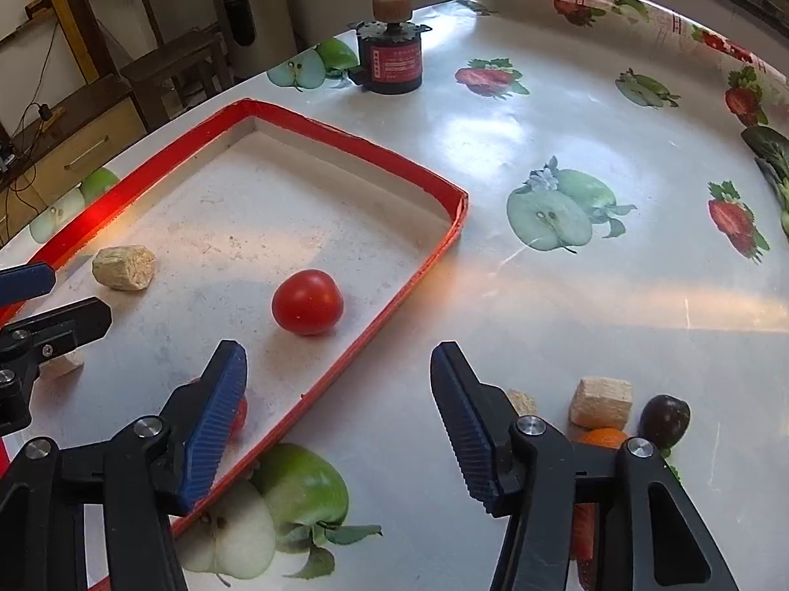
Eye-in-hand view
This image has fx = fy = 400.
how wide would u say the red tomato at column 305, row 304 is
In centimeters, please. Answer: 3 cm
